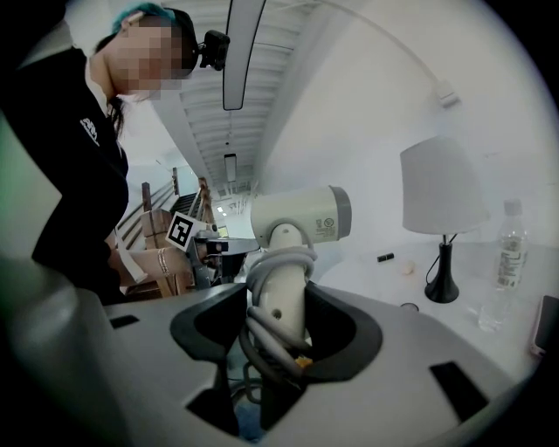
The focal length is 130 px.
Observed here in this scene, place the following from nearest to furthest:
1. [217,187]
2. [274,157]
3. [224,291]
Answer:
[224,291] < [274,157] < [217,187]

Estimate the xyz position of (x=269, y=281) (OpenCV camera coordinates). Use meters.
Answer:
(-0.008, 0.048, 0.097)

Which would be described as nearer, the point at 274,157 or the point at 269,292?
the point at 269,292

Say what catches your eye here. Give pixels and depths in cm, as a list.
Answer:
- handle (282, 296): 8.9 cm

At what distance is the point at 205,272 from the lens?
0.803 ft

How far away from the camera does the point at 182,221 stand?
0.23 meters

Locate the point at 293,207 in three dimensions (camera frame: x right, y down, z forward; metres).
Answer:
(0.015, -0.014, 0.140)

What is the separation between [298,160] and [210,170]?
2.56 m

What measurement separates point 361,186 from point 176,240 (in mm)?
929

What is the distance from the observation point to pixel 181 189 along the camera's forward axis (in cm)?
417.1

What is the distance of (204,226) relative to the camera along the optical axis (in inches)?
11.04

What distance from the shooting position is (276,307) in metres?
0.08

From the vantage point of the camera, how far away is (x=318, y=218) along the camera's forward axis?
0.14m

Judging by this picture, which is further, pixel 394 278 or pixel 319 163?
pixel 319 163

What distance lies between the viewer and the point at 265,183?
106.72 inches

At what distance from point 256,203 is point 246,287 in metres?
0.09

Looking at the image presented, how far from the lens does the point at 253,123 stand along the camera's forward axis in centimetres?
186.4

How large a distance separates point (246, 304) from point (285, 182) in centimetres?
182.5
